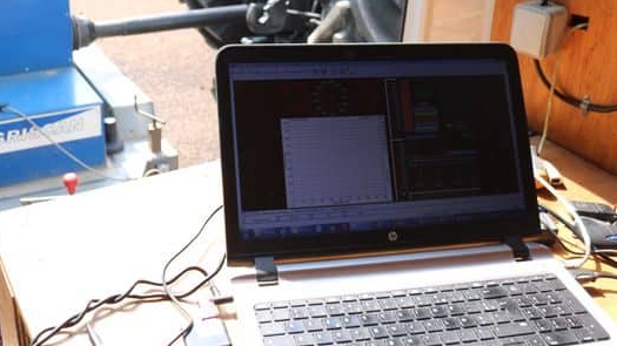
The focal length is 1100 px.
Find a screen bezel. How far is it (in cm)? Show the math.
Pixel: (377, 236)
Endpoints: (220, 147), (530, 161)
Size in the image = sqrt((530 - 220)**2 + (161 - 147)**2) = 310 px
True size ~ 37.6 cm
Distance from the camera = focal length * true size / size in the image = 1100 * 37.6 / 310 = 133.4 cm
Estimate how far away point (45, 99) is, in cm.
212.4
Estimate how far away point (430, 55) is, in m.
1.354
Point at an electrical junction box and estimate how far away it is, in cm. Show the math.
Pixel: (538, 28)
Endpoints: (515, 48), (562, 6)
Size in the image = sqrt((562 - 515)**2 + (48 - 6)**2) = 63 px
True size ~ 9.1 cm
Distance from the camera = focal length * true size / size in the image = 1100 * 9.1 / 63 = 158.9 cm
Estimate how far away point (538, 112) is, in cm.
165.8
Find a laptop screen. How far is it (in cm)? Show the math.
Pixel: (371, 147)
Endpoints: (233, 154), (527, 147)
Size in the image = sqrt((527 - 233)**2 + (154 - 147)**2) = 294 px
True size ~ 35.6 cm
Distance from the camera = focal length * true size / size in the image = 1100 * 35.6 / 294 = 133.2 cm
